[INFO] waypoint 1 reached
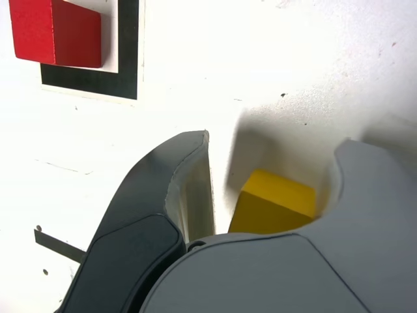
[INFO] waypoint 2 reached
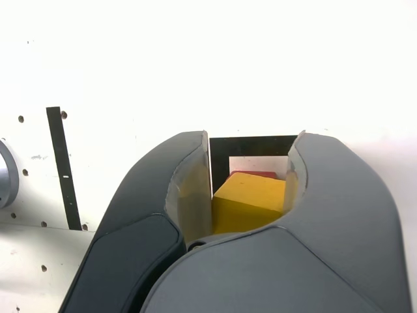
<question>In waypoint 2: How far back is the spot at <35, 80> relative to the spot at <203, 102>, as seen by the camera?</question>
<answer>Looks like 4.7 cm.</answer>
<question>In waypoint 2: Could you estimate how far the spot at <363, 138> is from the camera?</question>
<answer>Close to 20.8 cm.</answer>
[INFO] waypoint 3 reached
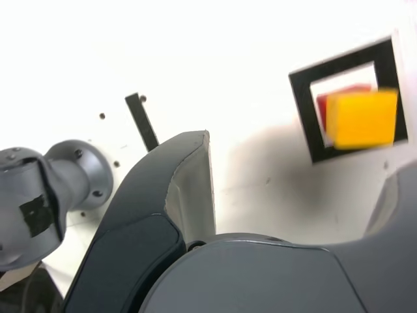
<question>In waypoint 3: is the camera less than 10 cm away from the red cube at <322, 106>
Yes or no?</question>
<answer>No</answer>
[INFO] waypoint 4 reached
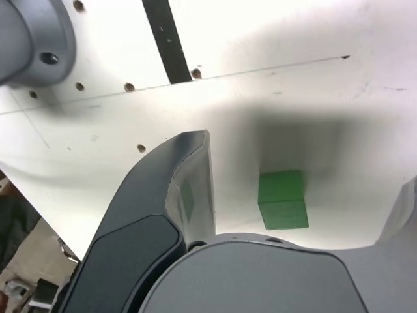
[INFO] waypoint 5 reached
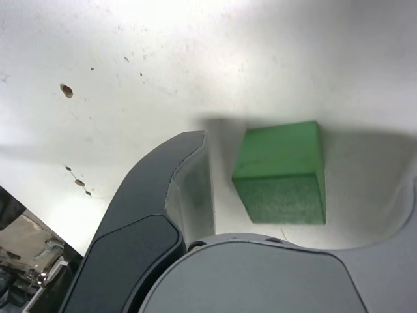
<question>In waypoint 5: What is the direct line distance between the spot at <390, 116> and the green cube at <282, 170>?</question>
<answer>Estimated: 6.1 cm.</answer>
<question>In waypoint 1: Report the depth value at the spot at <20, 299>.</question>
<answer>36.2 cm or so.</answer>
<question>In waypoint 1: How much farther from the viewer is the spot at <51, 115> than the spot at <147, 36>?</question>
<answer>About 5.9 cm.</answer>
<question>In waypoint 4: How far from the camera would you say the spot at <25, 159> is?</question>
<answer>31.9 cm, roughly.</answer>
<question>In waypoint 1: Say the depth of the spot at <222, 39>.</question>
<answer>Depth: 15.9 cm.</answer>
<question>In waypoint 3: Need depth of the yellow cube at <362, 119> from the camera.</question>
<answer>It's roughly 19.8 cm from the lens.</answer>
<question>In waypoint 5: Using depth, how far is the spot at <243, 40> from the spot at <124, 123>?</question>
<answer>The distance is about 10.2 cm.</answer>
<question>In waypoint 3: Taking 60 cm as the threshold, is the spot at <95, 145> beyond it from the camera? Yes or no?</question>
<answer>No</answer>
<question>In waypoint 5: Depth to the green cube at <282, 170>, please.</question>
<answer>The depth is 11.7 cm.</answer>
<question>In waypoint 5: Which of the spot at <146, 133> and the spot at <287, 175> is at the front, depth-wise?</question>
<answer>The spot at <287, 175>, it seems.</answer>
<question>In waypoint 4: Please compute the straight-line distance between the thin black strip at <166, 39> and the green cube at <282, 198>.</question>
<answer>~16.3 cm</answer>
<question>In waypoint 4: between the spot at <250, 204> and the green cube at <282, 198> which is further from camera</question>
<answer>The farther one is the spot at <250, 204>.</answer>
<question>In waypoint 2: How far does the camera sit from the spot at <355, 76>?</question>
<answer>About 20.1 cm from the camera.</answer>
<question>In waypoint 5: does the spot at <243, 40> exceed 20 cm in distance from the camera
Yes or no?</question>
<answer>No</answer>
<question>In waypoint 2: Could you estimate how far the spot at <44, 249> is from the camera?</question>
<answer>Approximately 33.5 cm.</answer>
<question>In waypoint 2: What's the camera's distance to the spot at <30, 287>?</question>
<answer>The spot at <30, 287> sits about 35.8 cm away.</answer>
